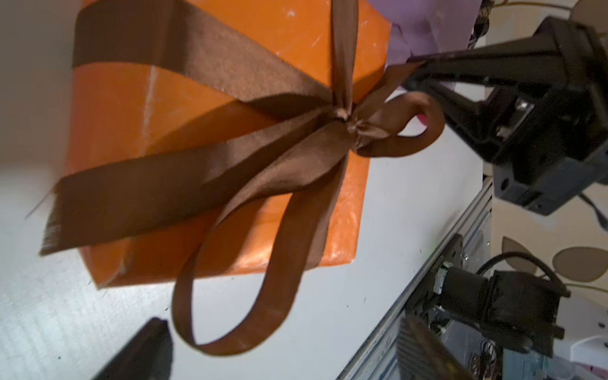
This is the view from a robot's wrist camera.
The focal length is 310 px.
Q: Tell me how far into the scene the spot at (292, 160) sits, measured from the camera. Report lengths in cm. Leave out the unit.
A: 11.7
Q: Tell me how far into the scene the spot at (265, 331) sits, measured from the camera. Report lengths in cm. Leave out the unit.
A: 10.8
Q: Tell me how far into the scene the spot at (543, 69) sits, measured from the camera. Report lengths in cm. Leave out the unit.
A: 18.3
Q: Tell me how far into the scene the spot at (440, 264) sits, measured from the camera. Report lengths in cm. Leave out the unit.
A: 51.3
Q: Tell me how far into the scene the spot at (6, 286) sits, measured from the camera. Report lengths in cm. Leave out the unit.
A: 13.1
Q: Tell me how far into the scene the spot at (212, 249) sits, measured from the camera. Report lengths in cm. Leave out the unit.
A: 11.4
